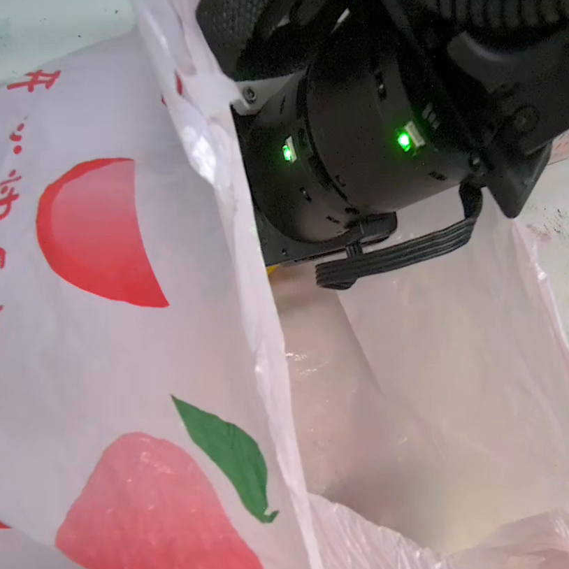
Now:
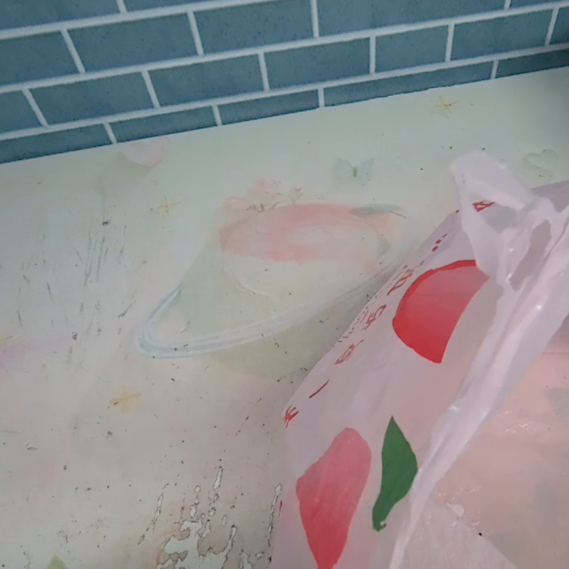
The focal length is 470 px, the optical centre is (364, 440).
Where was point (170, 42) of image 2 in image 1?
out of view
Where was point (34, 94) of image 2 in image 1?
out of view
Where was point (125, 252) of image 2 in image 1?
out of view
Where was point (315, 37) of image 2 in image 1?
out of view
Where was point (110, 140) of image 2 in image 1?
out of view
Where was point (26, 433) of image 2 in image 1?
out of view
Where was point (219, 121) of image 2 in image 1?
out of view
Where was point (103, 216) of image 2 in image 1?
out of view
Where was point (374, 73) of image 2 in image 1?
out of view
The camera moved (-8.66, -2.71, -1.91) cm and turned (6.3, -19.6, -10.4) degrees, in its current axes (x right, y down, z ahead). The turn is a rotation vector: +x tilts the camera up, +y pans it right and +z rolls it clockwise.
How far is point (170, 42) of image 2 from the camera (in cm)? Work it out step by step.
Match in image 1: out of view, so can't triangulate
Depth by eye ~ 48.2 cm
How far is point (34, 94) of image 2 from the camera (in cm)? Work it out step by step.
Match in image 1: out of view, so can't triangulate
Depth by eye ~ 48.3 cm
